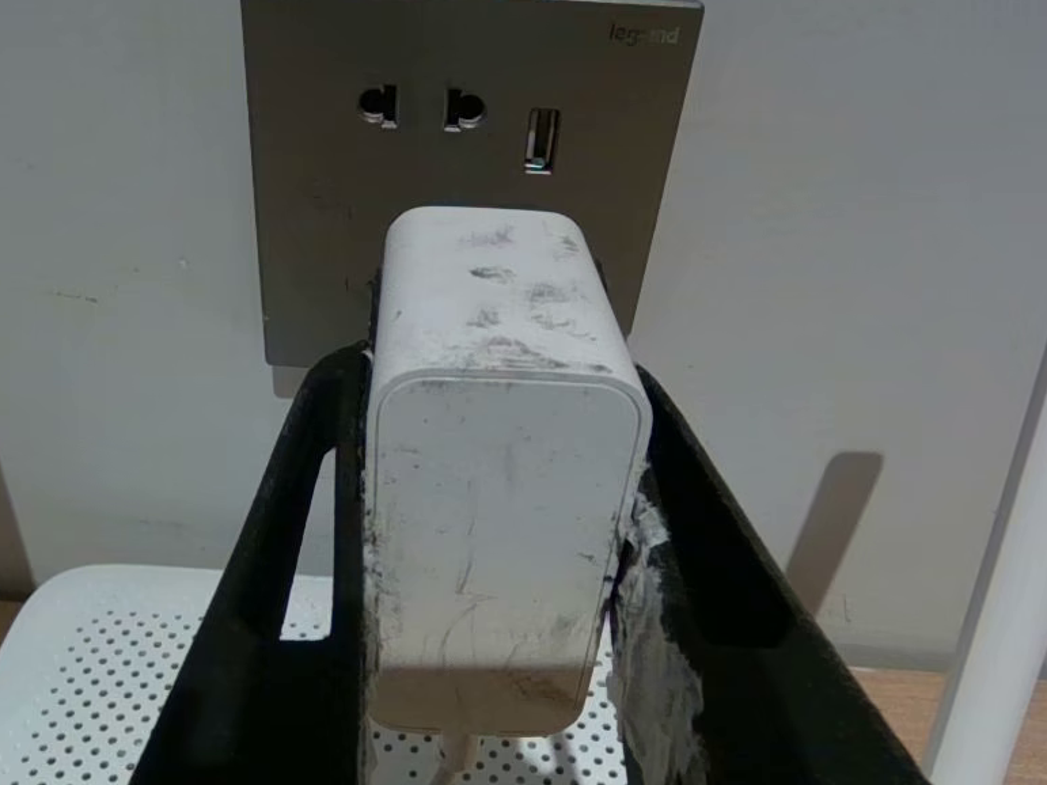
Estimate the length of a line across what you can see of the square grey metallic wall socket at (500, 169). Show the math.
True size ≈ 8.3 cm
Edges: (251, 169), (668, 169)
Apparent size = 668 - 251 = 417 px
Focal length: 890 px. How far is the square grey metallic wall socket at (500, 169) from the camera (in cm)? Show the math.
Distance from the camera = focal length * true size / apparent size = 890 * 8.3 / 417 = 17.7 cm
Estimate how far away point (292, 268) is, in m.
0.190
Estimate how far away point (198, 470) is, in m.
0.238
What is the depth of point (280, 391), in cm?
22.2
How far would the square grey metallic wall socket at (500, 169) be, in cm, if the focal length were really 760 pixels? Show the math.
Distance from the camera = focal length * true size / apparent size = 760 * 8.3 / 417 = 15.1 cm
